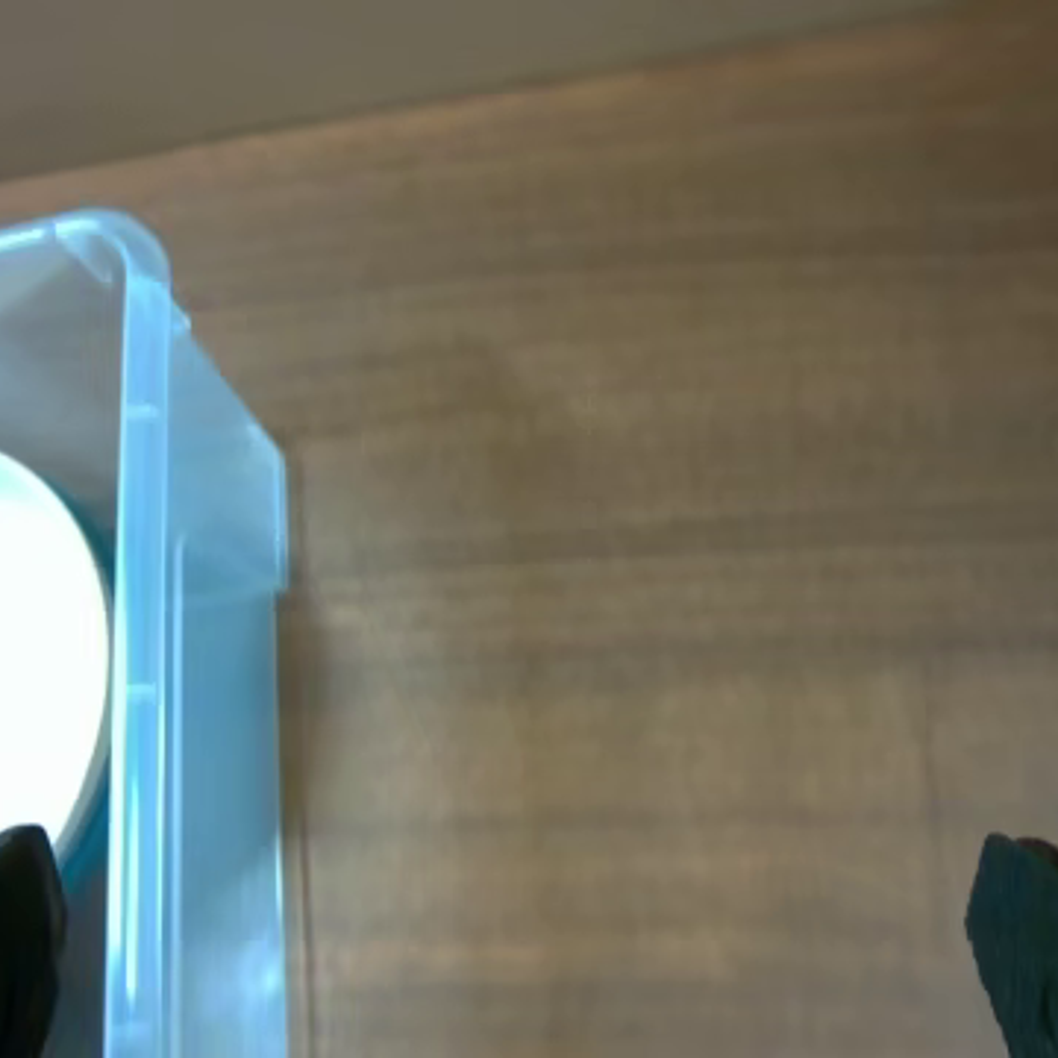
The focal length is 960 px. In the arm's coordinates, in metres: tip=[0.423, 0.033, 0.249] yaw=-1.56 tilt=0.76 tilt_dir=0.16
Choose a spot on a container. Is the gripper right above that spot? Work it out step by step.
Container: pixel (4, 339)
Where the gripper would land: (644, 851)
Error right in the picture ≈ -0.205 m
Error up in the picture ≈ 0.163 m
Picture right, in the arm's axes = (cos(yaw), sin(yaw)) = (cos(-1.56), sin(-1.56)) = (0.011, -1.000)
Picture up, in the arm's axes = (-sin(yaw), cos(yaw)) = (1.000, 0.011)
Move = error right · picture right + error up · picture up = -0.205 · (0.011, -1.000) + 0.163 · (1.000, 0.011) = (0.161, 0.207) m
Target = tip + move = (0.423, 0.033) + (0.161, 0.207) = (0.584, 0.240) m
Length of the move = √(0.161² + 0.207²) = 0.262 m
Lined up (within 0.02 m)? 0.262 ≥ 0.02, so no
